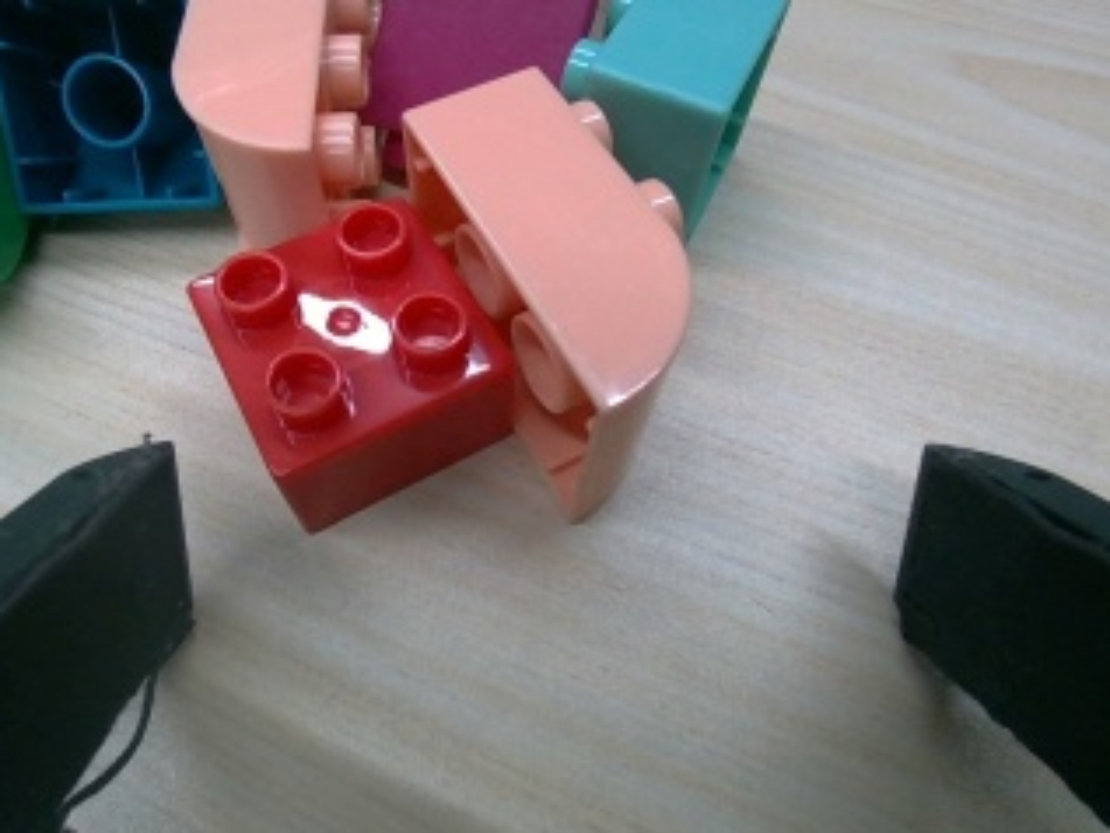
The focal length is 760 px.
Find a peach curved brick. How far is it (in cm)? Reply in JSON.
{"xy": [267, 57], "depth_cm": 9.9}
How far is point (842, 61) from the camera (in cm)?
14.5
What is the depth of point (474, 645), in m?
0.095
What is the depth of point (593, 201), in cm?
8.7
